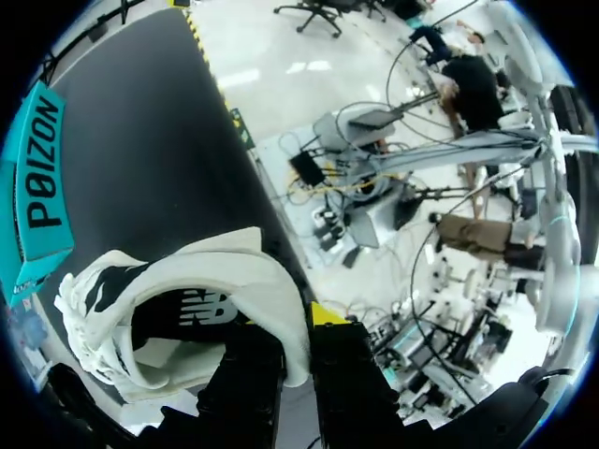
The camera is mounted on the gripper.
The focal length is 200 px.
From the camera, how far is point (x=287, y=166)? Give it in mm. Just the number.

1015

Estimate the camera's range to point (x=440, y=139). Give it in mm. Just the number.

1808

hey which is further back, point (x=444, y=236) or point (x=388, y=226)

point (x=444, y=236)

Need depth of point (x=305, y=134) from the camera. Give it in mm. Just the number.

1031

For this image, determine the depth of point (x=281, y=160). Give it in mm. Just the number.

1005

